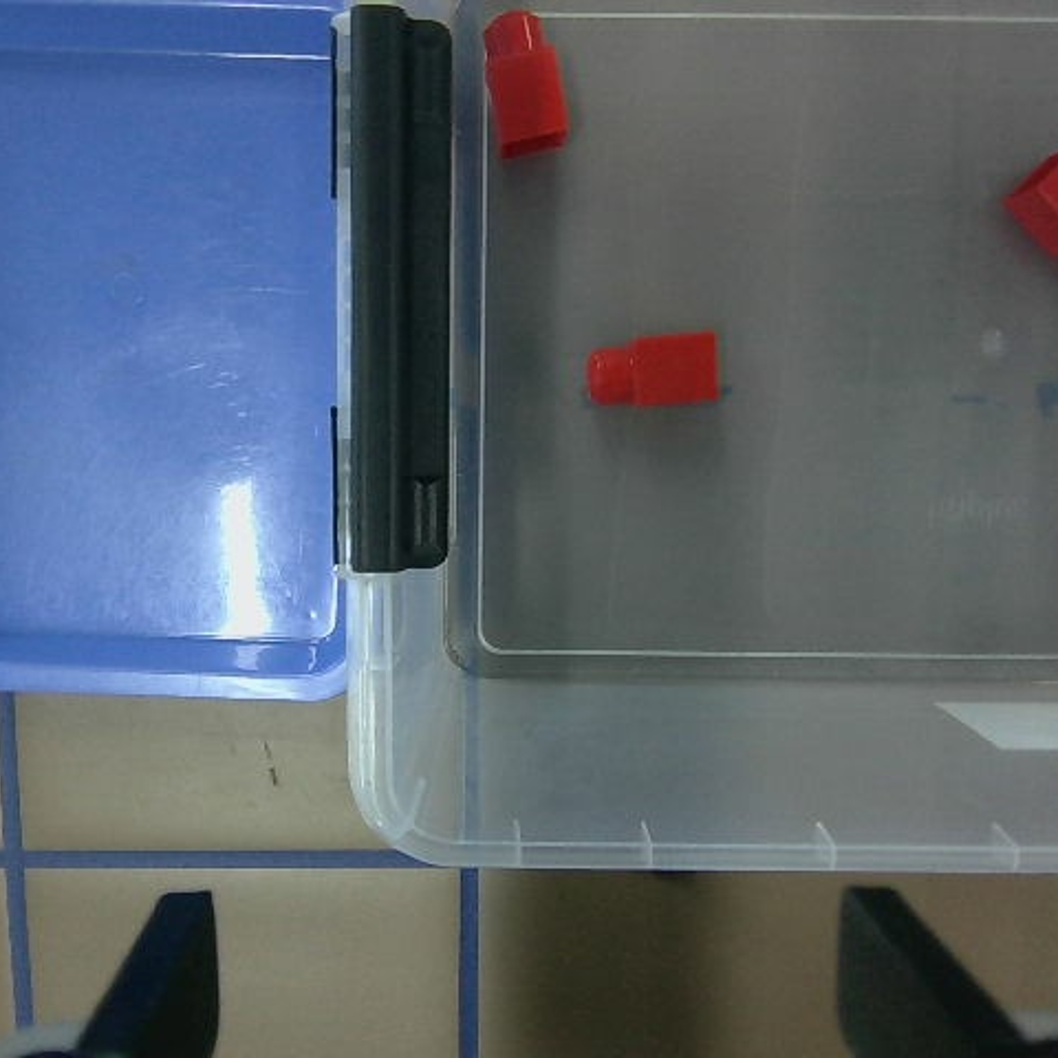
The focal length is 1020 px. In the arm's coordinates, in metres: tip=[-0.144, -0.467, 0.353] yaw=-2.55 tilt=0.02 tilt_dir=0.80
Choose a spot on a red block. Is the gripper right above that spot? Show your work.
Red block: at (662, 369)
Going straight down, the gripper lands at: (496, 570)
Error right in the image ≈ 0.075 m
Error up in the image ≈ 0.098 m
Image right, in the arm's axes = (cos(yaw), sin(yaw)) = (cos(-2.55), sin(-2.55)) = (-0.830, -0.558)
Image up, in the arm's axes = (-sin(yaw), cos(yaw)) = (0.558, -0.830)
Move = error right × image right + error up × image up = 0.075 × (-0.830, -0.558) + 0.098 × (0.558, -0.830) = (-0.008, -0.123) m
Target = tip + move = (-0.144, -0.467) + (-0.008, -0.123) = (-0.152, -0.590) m
Distance to move = √((-0.008)² + (-0.123)²) = 0.123 m
Lined up (within 0.02 m)? 0.123 ≥ 0.02, so no
